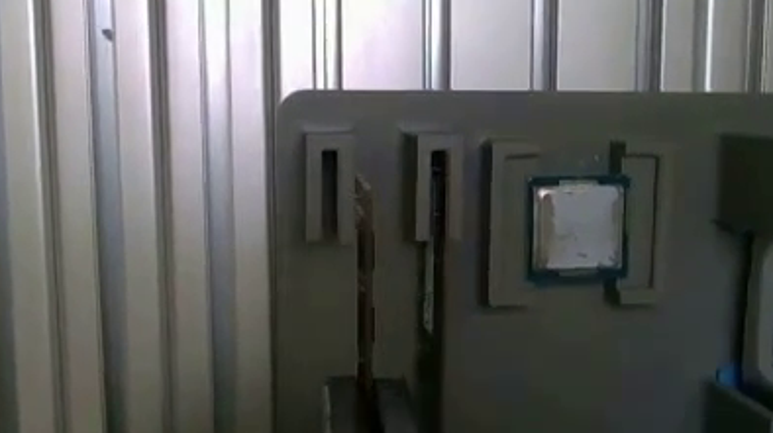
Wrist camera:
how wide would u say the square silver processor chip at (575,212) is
~3.2 cm
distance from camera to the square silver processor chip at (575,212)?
~26.3 cm
